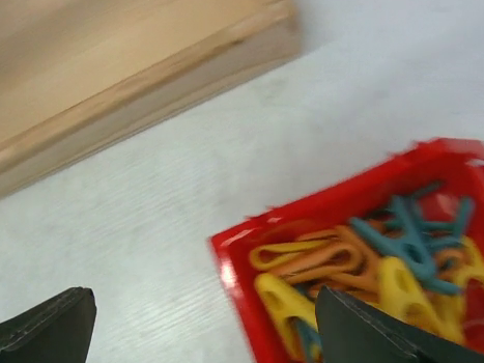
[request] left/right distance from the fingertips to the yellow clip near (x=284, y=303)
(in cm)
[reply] From here, 4.9 cm right.
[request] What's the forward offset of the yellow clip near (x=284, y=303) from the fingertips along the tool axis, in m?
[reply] It's 0.042 m.
